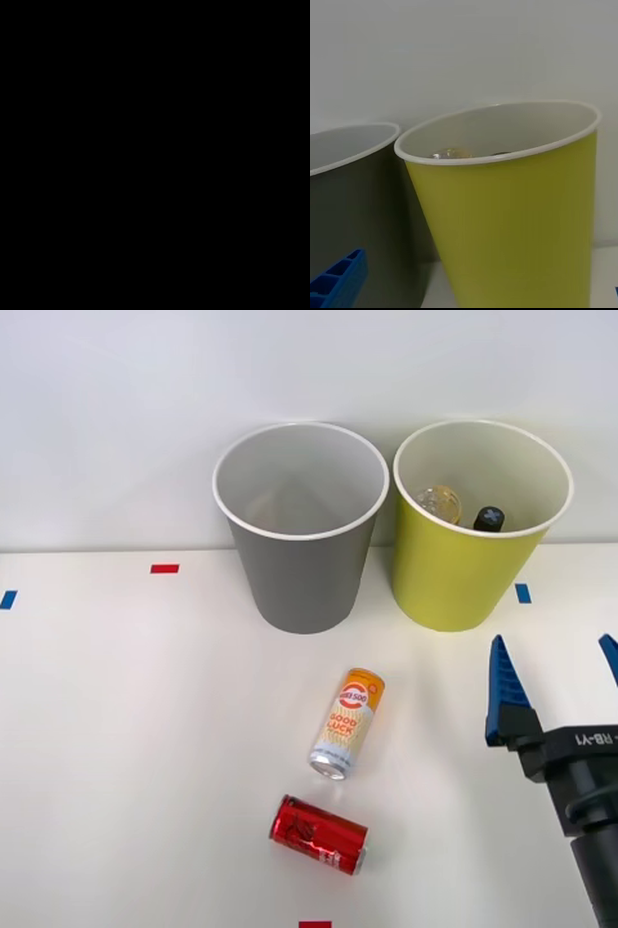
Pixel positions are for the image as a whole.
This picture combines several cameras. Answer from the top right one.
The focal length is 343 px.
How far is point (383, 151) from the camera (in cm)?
35.4
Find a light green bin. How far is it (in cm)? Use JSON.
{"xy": [514, 242], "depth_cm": 29.6}
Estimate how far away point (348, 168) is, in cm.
31.3
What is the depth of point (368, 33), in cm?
42.4
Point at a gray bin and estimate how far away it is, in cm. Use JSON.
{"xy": [347, 242], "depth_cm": 33.8}
